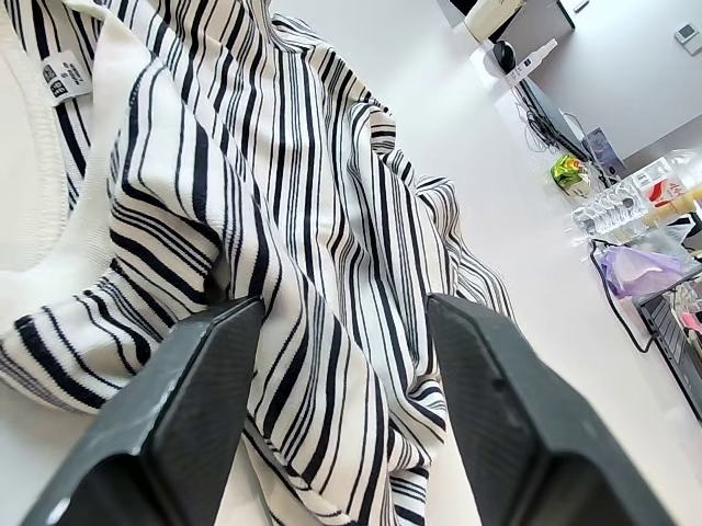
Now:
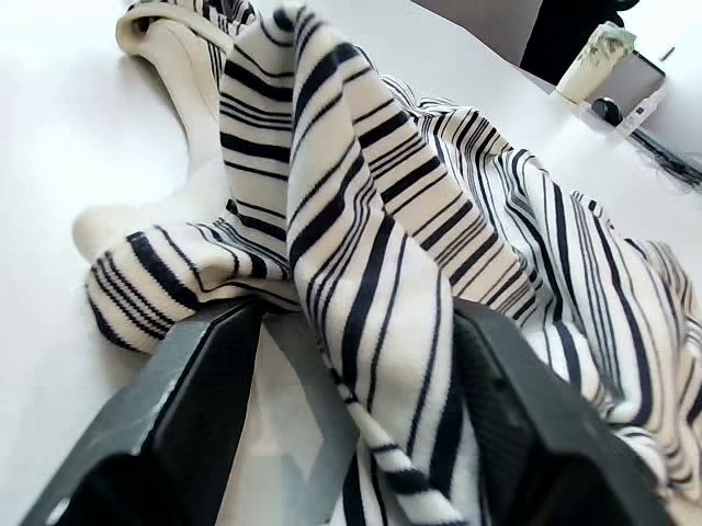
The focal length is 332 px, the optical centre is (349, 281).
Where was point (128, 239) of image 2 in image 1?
moved
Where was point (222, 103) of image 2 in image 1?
moved
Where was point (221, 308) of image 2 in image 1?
on the gripper
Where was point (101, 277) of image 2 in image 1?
moved
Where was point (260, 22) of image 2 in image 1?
out of view
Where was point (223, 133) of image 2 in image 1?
moved
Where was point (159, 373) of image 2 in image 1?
on the gripper
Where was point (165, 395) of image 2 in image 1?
on the gripper
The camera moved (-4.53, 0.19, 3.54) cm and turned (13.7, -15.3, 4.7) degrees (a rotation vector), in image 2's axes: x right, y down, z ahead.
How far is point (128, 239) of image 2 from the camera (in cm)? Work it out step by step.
In image 1: it moved, so can't triangulate
Estimated depth ≈ 7.7 cm
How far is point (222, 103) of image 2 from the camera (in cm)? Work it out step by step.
In image 1: it moved, so can't triangulate
Estimated depth ≈ 8.8 cm
